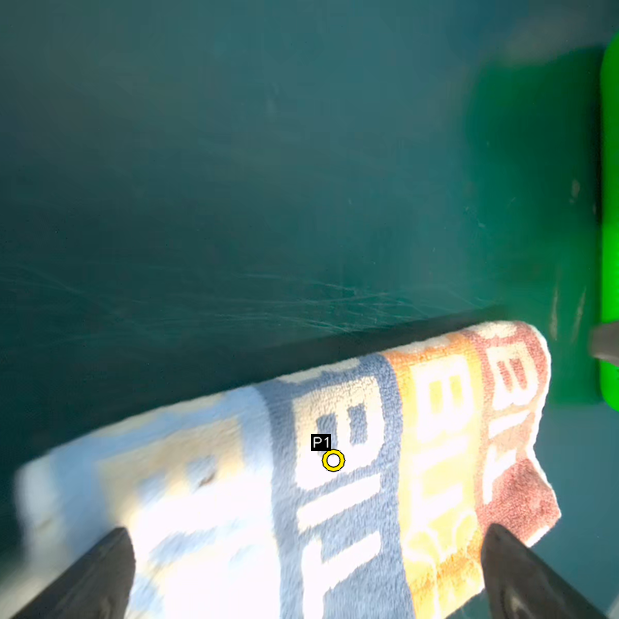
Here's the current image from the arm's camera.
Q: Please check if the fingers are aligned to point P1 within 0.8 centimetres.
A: no
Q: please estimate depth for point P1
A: Estimated at 13.1 centimetres.
